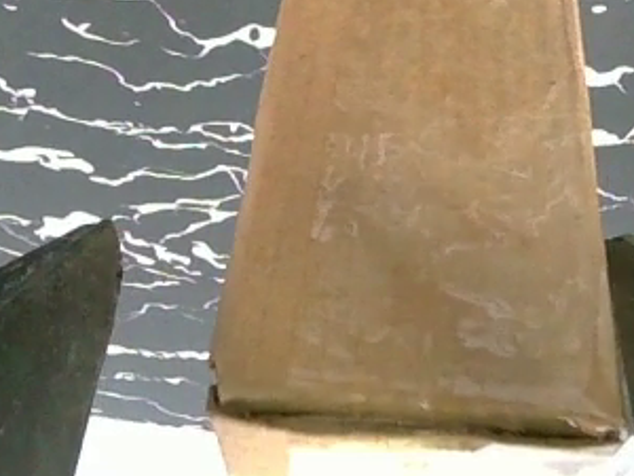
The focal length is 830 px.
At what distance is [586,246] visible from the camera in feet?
0.36

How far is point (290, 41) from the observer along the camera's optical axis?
0.436 ft

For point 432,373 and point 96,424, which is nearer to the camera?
point 432,373

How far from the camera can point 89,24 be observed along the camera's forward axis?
0.30 m

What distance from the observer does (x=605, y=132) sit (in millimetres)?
314

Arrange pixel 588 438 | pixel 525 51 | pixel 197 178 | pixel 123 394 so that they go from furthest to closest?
pixel 123 394
pixel 197 178
pixel 525 51
pixel 588 438

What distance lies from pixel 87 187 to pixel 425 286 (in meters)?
0.31

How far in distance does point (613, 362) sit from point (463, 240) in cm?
2.4

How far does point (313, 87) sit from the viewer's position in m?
0.13

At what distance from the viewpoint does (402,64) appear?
128 millimetres

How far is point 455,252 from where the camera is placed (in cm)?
10.9

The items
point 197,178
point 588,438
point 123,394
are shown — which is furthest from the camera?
point 123,394

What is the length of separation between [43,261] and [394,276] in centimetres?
4.5

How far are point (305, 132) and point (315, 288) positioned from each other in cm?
2.6

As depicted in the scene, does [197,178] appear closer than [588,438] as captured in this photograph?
No

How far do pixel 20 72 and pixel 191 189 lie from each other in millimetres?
89

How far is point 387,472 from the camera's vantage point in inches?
4.09

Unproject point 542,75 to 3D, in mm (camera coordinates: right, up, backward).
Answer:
(35, 26, -126)

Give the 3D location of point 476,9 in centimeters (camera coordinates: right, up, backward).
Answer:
(2.7, 3.8, -13.4)

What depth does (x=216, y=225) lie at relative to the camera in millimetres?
400

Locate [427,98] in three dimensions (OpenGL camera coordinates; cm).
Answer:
(1.7, 2.1, -12.4)

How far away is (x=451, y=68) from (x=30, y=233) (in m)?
0.34

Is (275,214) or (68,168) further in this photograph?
(68,168)
